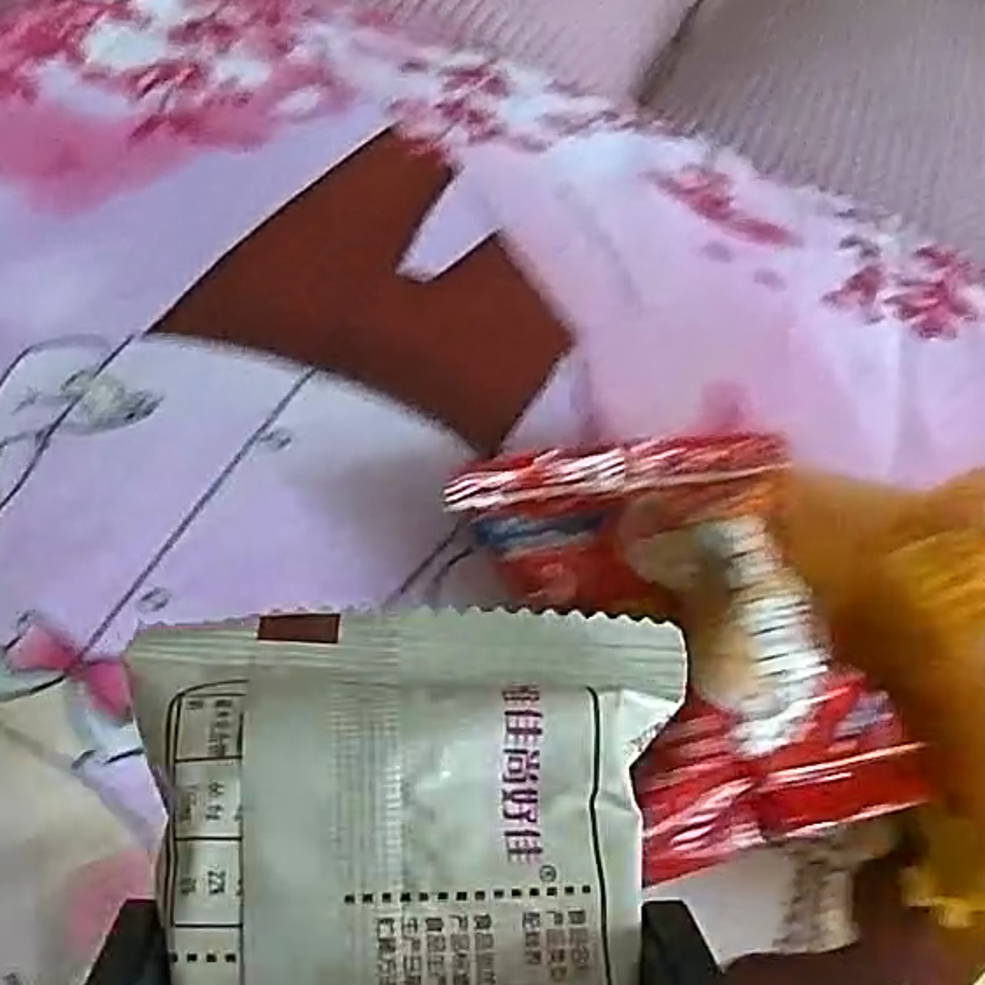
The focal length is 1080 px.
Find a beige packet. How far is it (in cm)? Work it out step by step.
Location: (403, 954)
Endpoints: (175, 976), (639, 967)
Size in the image = sqrt((639 - 175)^2 + (976 - 967)^2) = 464 px
Real size: about 4.8 cm
Depth = focal length * real size / size in the image = 1080 * 4.8 / 464 = 11.2 cm
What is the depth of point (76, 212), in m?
0.238
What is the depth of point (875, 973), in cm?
18.2
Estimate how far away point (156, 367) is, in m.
0.214
